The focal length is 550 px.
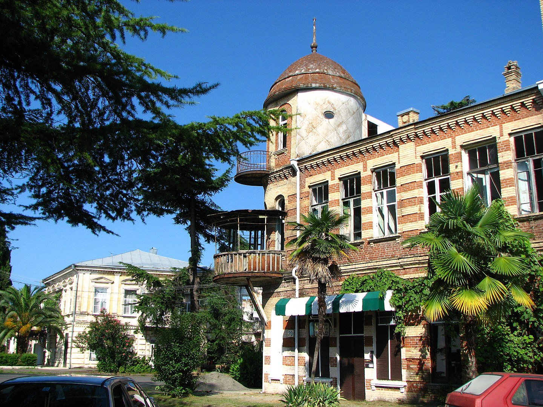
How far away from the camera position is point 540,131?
16.4 m

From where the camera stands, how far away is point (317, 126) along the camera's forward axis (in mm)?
24547

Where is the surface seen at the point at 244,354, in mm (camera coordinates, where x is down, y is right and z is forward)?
(8361, -1472, 30516)

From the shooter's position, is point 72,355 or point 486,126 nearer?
point 486,126

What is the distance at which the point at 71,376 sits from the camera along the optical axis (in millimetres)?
7227

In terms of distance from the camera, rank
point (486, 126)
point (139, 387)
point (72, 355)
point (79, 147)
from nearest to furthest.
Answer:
point (79, 147) < point (139, 387) < point (486, 126) < point (72, 355)

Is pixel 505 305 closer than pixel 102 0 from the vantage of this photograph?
No

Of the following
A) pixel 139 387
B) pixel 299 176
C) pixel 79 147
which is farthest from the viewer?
pixel 299 176

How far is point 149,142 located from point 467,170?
13.2 metres

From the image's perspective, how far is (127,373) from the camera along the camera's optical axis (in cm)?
3916

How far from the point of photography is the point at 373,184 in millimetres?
20484

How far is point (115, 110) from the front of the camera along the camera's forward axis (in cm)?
753

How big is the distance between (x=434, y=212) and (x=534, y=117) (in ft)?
13.5

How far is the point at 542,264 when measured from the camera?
15109mm

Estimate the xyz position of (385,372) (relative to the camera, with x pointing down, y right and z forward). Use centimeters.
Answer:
(568, 381, 1847)

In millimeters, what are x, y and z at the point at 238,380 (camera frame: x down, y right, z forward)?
(9475, -1746, 29500)

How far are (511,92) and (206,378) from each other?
19364mm

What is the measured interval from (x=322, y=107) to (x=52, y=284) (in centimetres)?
4031

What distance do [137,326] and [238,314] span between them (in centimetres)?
1021

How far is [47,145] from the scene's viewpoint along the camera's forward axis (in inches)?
269

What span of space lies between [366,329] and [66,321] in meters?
36.0

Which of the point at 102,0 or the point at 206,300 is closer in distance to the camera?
the point at 102,0

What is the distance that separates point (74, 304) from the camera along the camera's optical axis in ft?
155
